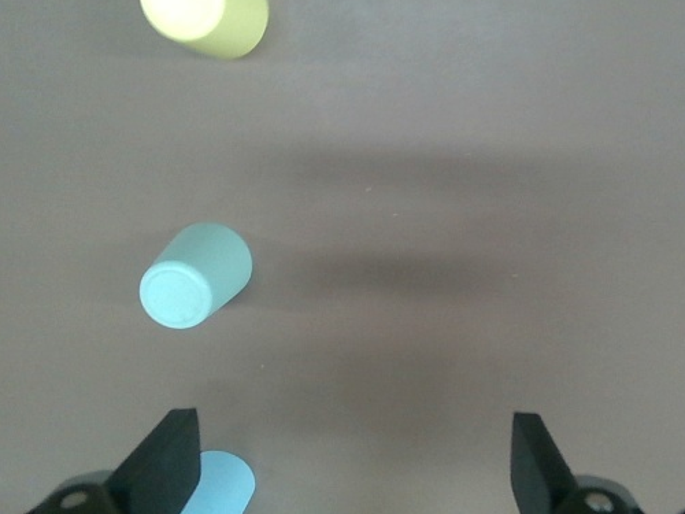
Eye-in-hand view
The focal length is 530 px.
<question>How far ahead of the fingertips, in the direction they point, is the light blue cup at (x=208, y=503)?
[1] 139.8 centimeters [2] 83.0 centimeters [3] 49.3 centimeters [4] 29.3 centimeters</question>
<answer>4</answer>
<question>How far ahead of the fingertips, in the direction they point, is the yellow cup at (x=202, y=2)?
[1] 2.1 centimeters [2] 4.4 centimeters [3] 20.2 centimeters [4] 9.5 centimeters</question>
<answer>3</answer>
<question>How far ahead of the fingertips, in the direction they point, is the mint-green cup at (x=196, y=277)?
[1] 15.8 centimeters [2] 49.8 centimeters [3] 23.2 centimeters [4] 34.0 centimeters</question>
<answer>3</answer>
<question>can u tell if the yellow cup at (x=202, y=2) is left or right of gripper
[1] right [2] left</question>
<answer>2</answer>
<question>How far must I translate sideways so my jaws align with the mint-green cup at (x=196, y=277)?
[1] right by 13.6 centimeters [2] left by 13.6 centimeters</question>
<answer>2</answer>
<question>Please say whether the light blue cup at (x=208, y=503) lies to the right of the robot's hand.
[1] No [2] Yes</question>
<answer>1</answer>
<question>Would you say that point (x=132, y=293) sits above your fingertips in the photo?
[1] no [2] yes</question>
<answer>2</answer>
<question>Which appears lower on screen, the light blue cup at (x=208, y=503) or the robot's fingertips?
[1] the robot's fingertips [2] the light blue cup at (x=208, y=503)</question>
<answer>2</answer>
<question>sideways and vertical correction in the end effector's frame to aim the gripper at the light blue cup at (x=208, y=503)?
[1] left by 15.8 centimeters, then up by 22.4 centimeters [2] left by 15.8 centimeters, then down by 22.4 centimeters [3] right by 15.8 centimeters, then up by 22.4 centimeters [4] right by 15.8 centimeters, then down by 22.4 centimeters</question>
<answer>2</answer>
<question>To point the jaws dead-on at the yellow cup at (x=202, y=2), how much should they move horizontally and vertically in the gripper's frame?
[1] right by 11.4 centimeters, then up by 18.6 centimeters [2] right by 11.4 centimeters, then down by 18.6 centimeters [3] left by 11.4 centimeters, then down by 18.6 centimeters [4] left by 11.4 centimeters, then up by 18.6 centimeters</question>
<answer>4</answer>
